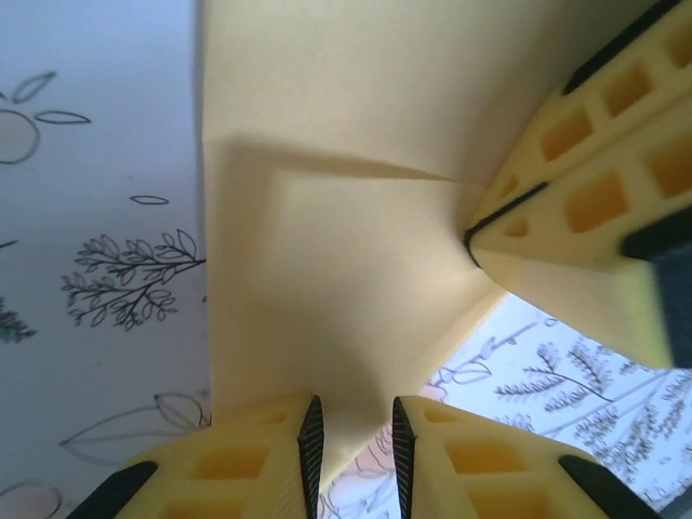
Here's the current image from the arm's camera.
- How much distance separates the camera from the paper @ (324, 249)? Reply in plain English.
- Seen from the camera, the paper @ (324, 249) lies at a depth of 8.6cm.
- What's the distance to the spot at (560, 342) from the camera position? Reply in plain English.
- The camera depth at the spot at (560, 342) is 12.1cm.
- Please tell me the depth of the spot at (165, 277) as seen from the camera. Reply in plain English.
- The distance between the lens and the spot at (165, 277) is 7.7cm.
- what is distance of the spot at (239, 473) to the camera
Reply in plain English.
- Along the camera's viewing axis, the spot at (239, 473) is 6.8cm out.
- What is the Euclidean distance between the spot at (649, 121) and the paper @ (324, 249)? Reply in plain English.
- Measured in 3D, the distance from the spot at (649, 121) to the paper @ (324, 249) is 6.0cm.
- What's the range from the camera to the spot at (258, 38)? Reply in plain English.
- The spot at (258, 38) sits 7.2cm from the camera.
